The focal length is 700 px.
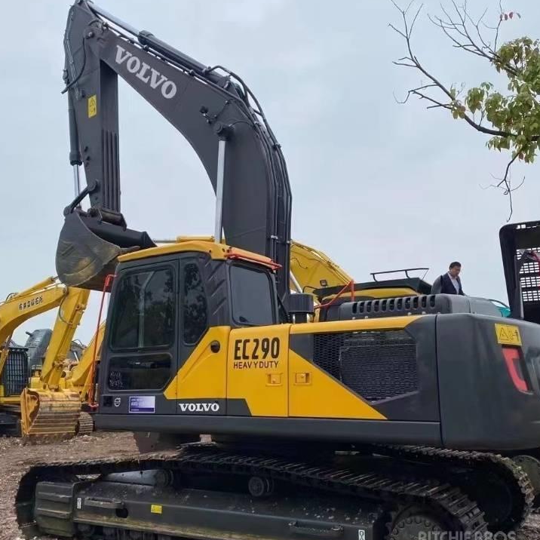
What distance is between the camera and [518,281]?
7431 mm

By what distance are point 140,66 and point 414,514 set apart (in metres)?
5.78

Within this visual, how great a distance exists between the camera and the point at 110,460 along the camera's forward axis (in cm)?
618

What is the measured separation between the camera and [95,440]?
14743mm

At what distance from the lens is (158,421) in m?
5.42

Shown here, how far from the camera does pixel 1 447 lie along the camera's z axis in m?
14.1

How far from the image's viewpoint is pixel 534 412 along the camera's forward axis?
438 centimetres

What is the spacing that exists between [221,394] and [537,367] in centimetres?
221

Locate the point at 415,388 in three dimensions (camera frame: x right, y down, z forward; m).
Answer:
(0.93, 0.75, 4.45)

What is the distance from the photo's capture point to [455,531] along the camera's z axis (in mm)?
4420

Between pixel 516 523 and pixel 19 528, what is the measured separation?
4.58 meters

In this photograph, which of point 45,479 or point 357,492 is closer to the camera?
point 357,492

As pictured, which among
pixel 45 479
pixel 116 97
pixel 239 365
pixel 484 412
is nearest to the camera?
pixel 484 412

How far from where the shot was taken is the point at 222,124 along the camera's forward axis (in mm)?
7091

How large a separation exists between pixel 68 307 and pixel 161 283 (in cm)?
976

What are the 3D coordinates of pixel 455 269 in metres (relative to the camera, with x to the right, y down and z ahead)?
(1.88, 0.00, 7.06)

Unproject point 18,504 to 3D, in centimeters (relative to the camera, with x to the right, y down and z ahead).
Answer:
(-245, 228, 670)

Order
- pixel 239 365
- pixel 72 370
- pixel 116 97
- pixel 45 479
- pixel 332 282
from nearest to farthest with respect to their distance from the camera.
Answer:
pixel 239 365, pixel 45 479, pixel 116 97, pixel 332 282, pixel 72 370

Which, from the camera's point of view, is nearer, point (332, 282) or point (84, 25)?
point (84, 25)

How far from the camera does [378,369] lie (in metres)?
4.63

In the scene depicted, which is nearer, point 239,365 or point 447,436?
point 447,436

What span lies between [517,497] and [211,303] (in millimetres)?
3013

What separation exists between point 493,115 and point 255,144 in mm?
2255
